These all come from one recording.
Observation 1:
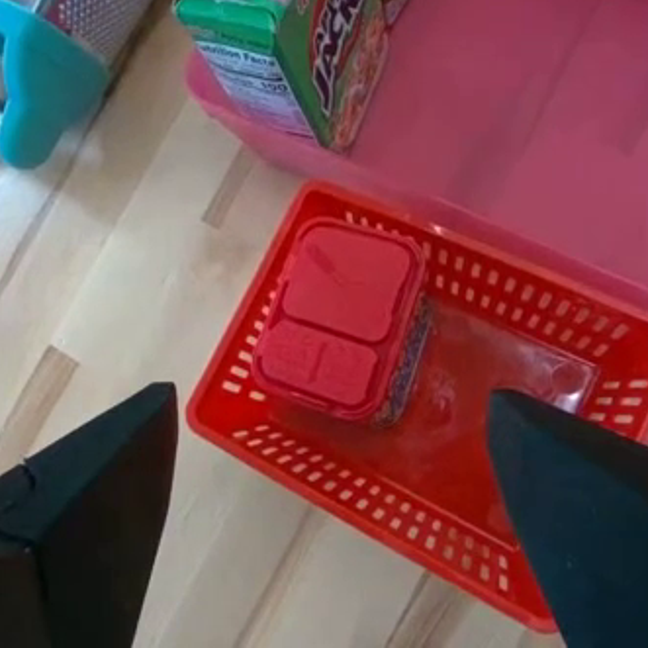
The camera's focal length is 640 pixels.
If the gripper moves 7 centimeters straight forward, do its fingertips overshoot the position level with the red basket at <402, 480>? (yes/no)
no

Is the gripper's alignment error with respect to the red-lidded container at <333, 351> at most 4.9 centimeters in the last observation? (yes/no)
yes

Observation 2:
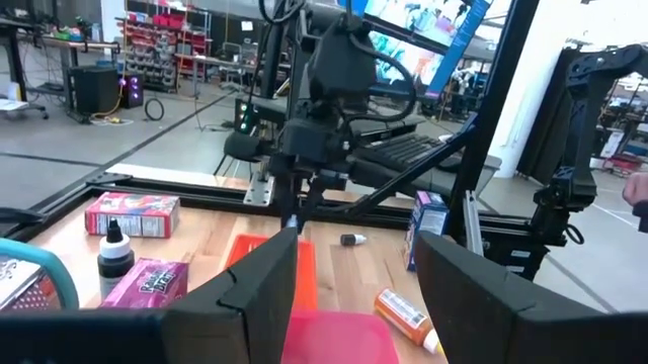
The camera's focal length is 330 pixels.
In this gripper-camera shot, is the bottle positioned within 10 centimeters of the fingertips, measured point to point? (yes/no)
no

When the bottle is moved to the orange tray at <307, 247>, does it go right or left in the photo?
right

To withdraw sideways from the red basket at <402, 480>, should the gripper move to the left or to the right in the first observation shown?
left

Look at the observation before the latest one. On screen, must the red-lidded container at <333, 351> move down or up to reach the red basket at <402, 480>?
down

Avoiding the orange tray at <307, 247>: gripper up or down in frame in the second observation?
up

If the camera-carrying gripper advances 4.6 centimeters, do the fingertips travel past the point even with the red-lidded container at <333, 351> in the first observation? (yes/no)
no

